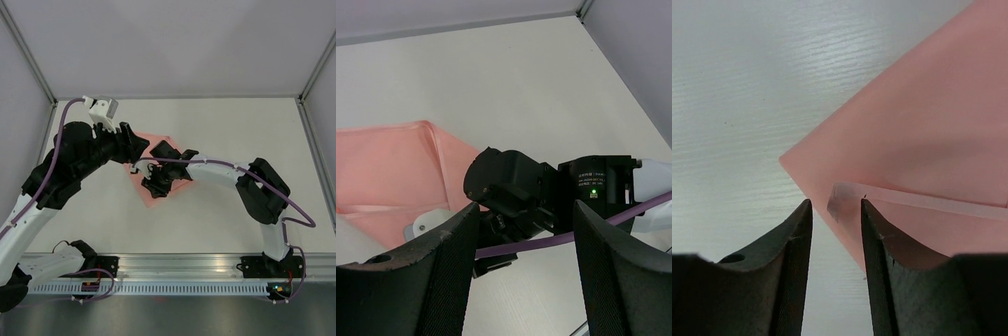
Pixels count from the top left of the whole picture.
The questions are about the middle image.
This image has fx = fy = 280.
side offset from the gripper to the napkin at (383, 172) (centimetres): left by 25.1
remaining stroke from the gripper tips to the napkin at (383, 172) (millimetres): 222
